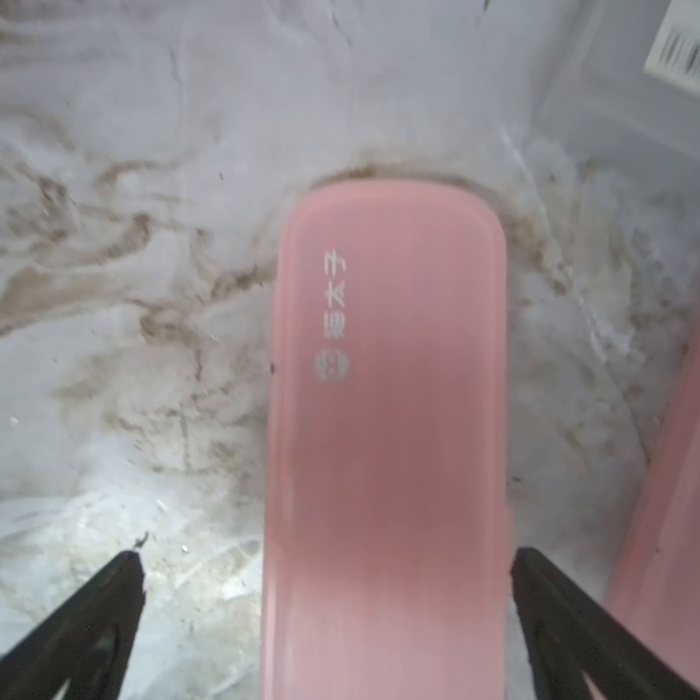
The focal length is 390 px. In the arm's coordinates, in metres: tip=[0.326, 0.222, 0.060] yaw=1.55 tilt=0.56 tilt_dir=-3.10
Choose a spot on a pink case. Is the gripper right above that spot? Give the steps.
Pink case: pixel (385, 538)
Spot straight below the gripper: (334, 536)
Offset right in the picture ≈ 0.015 m
Offset up in the picture ≈ -0.001 m
Picture right, in the arm's axes = (cos(yaw), sin(yaw)) = (cos(1.55), sin(1.55)) = (0.021, 1.000)
Picture up, in the arm's axes = (-sin(yaw), cos(yaw)) = (-1.000, 0.021)
Move = offset right * picture right + offset up * picture up = 0.015 * (0.021, 1.000) + (-0.001) * (-1.000, 0.021) = (0.001, 0.015) m
Goal = tip + move = (0.326, 0.222) + (0.001, 0.015) = (0.327, 0.237) m
Length of the move = sqrt(0.001^2 + 0.015^2) = 0.015 m
Lined up (within 0.02 m)? 0.015 < 0.02, so yes
